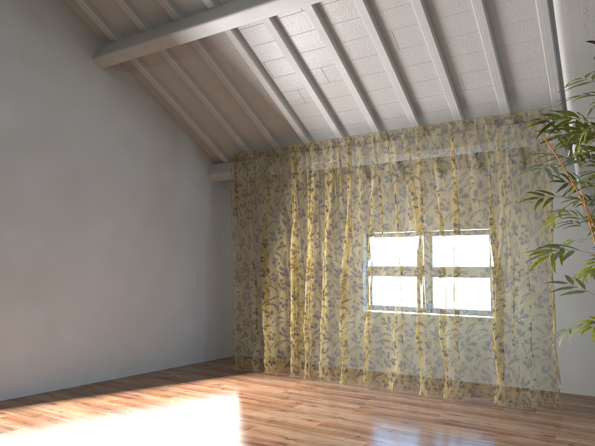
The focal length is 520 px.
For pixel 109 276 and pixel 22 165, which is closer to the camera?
pixel 22 165

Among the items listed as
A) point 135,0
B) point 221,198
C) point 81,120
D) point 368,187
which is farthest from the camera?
point 368,187

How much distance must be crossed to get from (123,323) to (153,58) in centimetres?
280

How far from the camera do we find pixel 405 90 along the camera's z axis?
4872mm

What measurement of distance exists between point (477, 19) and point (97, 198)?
153 inches

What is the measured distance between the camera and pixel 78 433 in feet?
11.4

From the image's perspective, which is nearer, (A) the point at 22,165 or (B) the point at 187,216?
(A) the point at 22,165

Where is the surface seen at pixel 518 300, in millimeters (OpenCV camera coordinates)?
(4553, 1597, 10611)

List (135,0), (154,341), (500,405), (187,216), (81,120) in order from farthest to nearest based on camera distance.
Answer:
1. (500,405)
2. (187,216)
3. (154,341)
4. (81,120)
5. (135,0)

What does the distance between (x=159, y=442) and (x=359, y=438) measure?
4.29ft

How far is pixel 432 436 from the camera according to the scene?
351cm

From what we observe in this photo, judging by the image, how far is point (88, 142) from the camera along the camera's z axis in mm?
5174

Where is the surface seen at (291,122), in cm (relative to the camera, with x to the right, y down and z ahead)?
(-6, -109, 563)

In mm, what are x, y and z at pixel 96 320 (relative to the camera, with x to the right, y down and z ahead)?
(-2016, 980, 5159)

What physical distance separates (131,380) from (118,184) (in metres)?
2.03

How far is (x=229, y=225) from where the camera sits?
7.01m

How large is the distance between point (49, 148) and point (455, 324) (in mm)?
14992

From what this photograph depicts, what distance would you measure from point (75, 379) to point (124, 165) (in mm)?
2219

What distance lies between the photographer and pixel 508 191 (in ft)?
36.2

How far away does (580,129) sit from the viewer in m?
3.49

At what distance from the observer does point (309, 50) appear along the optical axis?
4.77m

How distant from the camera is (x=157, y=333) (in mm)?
5835
